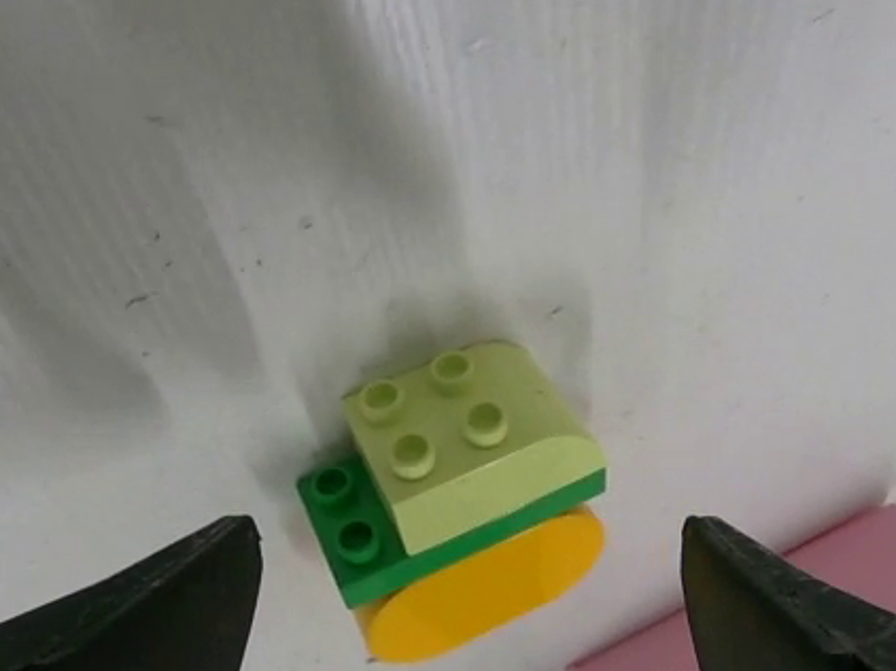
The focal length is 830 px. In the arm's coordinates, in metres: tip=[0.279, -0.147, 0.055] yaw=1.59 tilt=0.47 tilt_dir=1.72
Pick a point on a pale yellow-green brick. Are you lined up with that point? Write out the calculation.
Pale yellow-green brick: pixel (470, 434)
Going straight down, the gripper lands at: (418, 459)
Offset right in the image ≈ 0.011 m
Offset up in the image ≈ 0.001 m
Image right, in the arm's axes = (cos(yaw), sin(yaw)) = (cos(1.59), sin(1.59)) = (-0.019, 1.000)
Image up, in the arm's axes = (-sin(yaw), cos(yaw)) = (-1.000, -0.019)
Move = offset right × image right + offset up × image up = 0.011 × (-0.019, 1.000) + 0.001 × (-1.000, -0.019) = (-0.001, 0.011) m
New position = tip + move = (0.279, -0.147) + (-0.001, 0.011) = (0.278, -0.136) m
Distance to move = √((-0.001)² + 0.011²) = 0.011 m
Lined up (within 0.02 m)? 0.011 < 0.02, so yes
